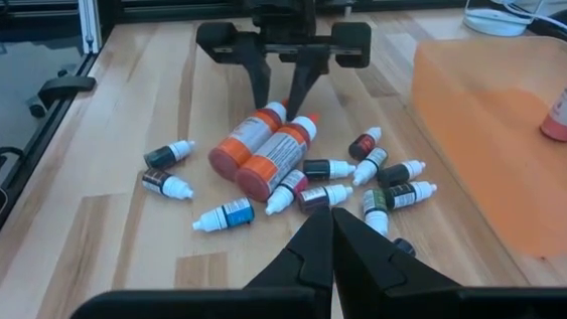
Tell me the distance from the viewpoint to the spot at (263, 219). 276 mm
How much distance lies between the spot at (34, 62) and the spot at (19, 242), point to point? 340 mm
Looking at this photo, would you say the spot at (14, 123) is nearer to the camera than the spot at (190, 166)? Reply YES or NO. NO
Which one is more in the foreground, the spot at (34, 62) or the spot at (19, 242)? The spot at (19, 242)
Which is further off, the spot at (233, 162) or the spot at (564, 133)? The spot at (564, 133)
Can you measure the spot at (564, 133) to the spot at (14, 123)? 601 mm
